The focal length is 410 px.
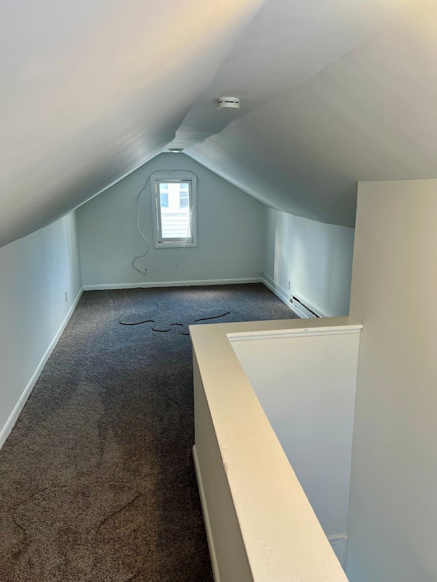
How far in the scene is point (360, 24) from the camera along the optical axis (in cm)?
105

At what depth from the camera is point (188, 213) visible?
573 centimetres

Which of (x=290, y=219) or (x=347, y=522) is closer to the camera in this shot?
(x=347, y=522)

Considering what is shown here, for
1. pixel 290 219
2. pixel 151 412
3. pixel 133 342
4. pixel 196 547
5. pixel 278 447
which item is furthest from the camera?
pixel 290 219

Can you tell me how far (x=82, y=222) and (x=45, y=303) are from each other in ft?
7.25

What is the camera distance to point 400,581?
5.93 feet

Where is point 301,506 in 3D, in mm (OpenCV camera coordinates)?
(190, 494, 949)

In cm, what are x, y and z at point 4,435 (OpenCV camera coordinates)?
(-123, 83, 238)

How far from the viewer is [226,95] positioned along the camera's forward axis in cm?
180

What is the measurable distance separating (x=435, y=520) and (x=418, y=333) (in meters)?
0.72

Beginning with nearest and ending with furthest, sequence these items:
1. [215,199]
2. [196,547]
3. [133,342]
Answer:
[196,547]
[133,342]
[215,199]

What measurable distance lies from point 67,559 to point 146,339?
7.76ft

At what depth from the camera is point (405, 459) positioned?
1767 millimetres

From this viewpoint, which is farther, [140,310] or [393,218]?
[140,310]

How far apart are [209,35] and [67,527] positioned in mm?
1947

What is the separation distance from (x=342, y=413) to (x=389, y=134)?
1410 millimetres

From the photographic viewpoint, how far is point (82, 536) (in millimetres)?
1765

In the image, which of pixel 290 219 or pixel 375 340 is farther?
pixel 290 219

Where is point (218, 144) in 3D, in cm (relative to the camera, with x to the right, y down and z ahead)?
(0, -111, 316)

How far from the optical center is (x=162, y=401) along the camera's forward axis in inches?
112

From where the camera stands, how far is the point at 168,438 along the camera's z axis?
244 cm

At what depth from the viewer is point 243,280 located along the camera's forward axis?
602 cm

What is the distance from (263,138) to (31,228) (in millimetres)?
1491
